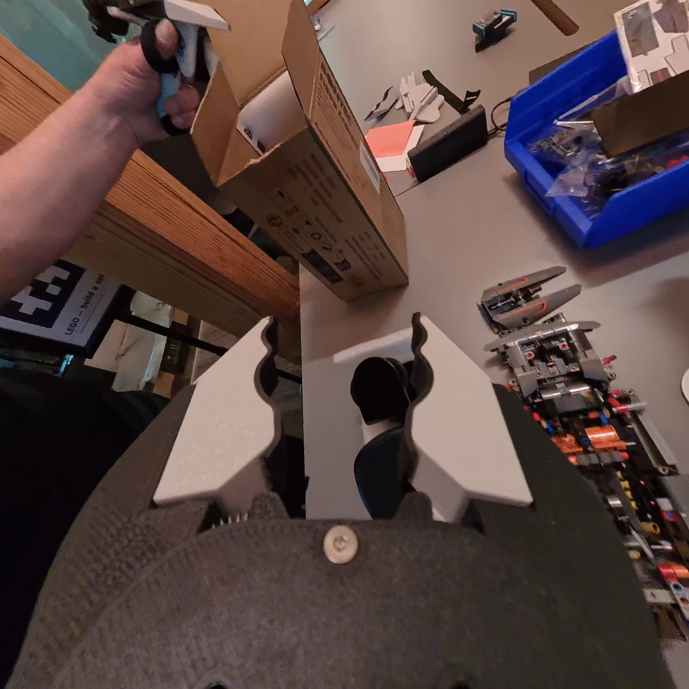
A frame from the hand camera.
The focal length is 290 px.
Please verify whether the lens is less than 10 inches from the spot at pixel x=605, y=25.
no
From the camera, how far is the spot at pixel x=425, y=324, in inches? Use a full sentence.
The spot at pixel x=425, y=324 sits 4.8 inches from the camera.
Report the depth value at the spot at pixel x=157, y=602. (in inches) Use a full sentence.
The distance between the lens and the spot at pixel x=157, y=602 is 1.7 inches.
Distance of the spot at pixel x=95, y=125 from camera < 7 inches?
no
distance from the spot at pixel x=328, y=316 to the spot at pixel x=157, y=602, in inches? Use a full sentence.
distance from the spot at pixel x=328, y=316 to the spot at pixel x=157, y=602 is roughly 20.4 inches
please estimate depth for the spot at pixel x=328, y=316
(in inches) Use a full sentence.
Seen from the camera, the spot at pixel x=328, y=316 lies at a depth of 21.7 inches.
